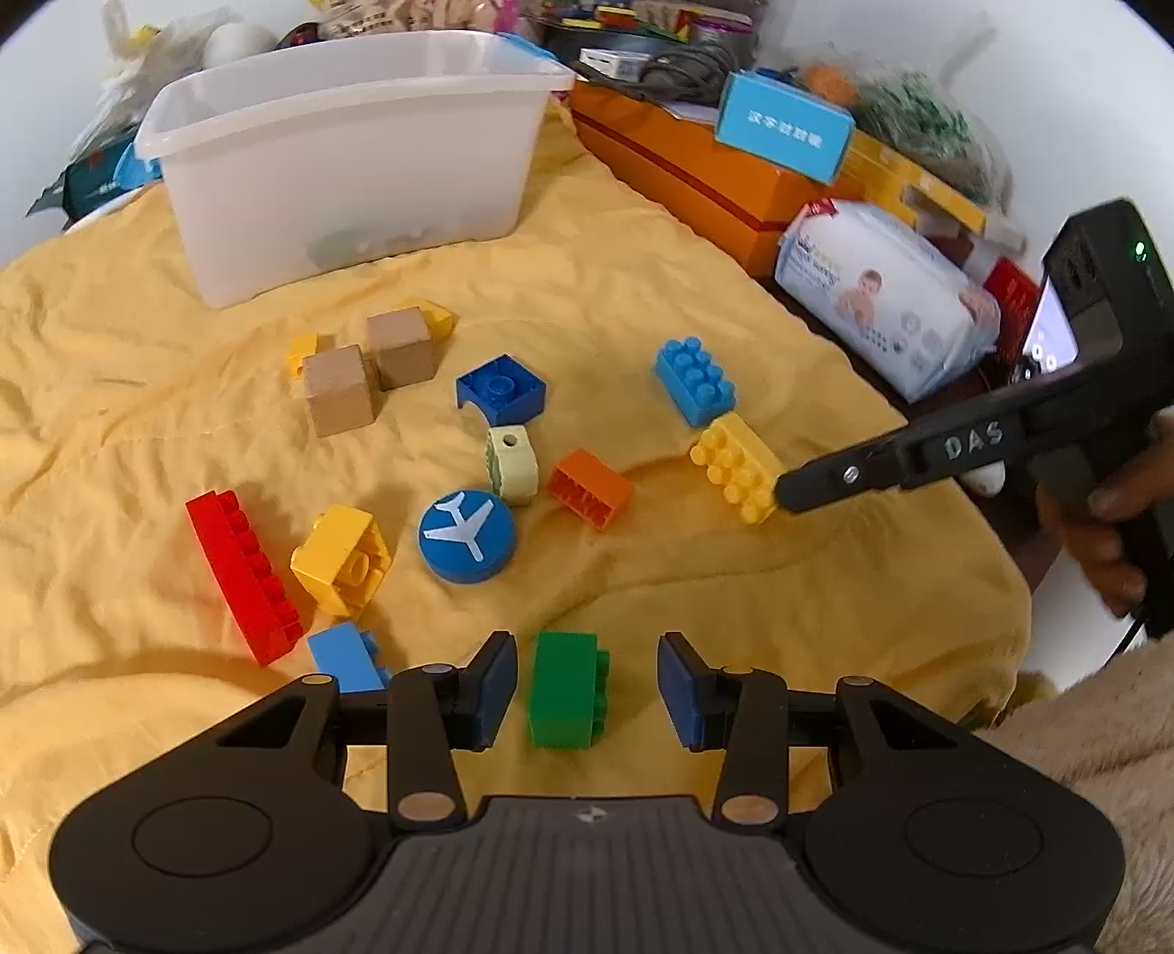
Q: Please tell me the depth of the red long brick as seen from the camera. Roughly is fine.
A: 0.17m
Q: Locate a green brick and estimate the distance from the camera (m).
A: (567,690), 0.16m
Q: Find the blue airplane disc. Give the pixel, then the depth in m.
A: (467,536), 0.21m
